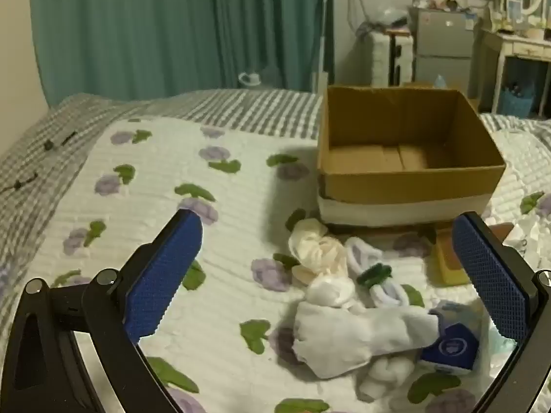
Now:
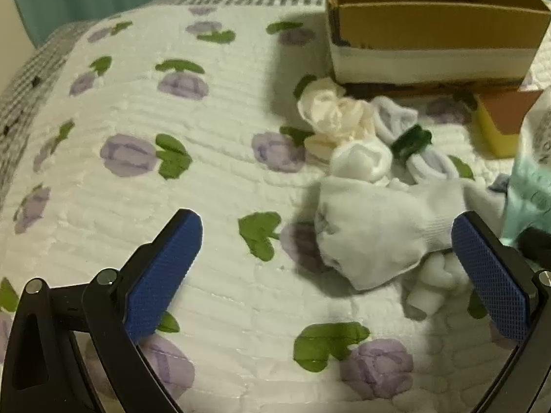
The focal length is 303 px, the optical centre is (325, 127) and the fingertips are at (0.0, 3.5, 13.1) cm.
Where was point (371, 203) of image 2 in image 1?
[329, 323]
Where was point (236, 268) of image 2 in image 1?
[238, 355]
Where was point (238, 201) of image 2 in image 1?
[241, 309]
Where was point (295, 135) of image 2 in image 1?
[285, 262]
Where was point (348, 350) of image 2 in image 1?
out of view
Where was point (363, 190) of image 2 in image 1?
[326, 313]
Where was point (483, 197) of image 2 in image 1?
[421, 320]
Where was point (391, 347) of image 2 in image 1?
out of view
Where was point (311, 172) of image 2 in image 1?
[296, 293]
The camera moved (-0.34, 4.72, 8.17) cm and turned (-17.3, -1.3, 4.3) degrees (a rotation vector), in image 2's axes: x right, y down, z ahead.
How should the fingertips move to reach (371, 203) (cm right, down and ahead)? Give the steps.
Same point in image 1: (329, 323)
Lens distortion: too large to triangulate
Depth by eye ≈ 16.6 cm
Right of the camera ≈ 2.6 cm
Down from the camera ≈ 4.3 cm
From the fingertips = (right, down, depth) − fingertips = (2.6, 4.3, 16.6) − (0.0, 3.5, 13.1) = (2.6, 0.8, 3.5) cm
If I closed now, would that point be between the fingertips? no
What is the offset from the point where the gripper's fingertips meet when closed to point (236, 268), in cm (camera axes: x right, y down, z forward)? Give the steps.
Same point in image 1: (238, 355)
Lens distortion: too large to triangulate
Depth by eye ≈ 15.6 cm
Right of the camera ≈ -5.2 cm
Down from the camera ≈ 8.1 cm
From the fingertips = (right, down, depth) − fingertips = (-5.2, 8.1, 15.6) − (0.0, 3.5, 13.1) = (-5.2, 4.6, 2.5) cm
If I closed now, would that point be between the fingertips? no
